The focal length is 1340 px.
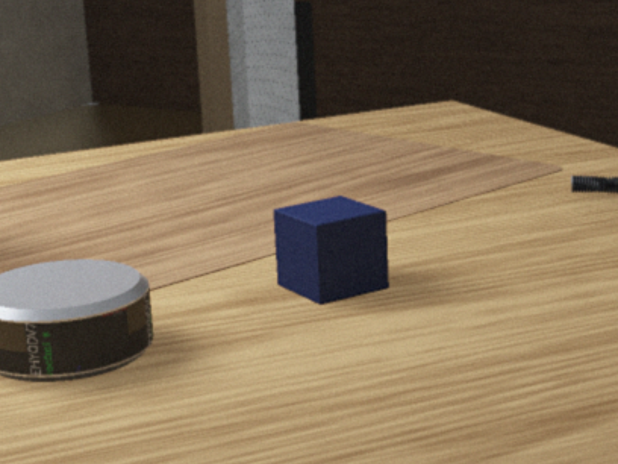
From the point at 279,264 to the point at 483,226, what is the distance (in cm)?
15.9

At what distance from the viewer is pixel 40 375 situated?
0.60 metres

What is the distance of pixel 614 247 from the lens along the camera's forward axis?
0.77m

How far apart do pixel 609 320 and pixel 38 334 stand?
271 millimetres

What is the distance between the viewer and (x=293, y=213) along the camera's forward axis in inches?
27.74

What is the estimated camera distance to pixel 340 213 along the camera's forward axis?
0.70m

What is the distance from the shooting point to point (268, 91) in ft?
8.46

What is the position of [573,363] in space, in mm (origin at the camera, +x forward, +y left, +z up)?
(600, -117, -58)

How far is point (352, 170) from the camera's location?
3.206 ft

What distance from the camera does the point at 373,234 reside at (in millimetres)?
700

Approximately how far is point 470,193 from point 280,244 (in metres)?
0.22

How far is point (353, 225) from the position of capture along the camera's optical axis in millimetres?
692

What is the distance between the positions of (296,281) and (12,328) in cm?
17.0

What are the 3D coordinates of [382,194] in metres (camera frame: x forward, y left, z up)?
(0.904, -0.049, 0.025)

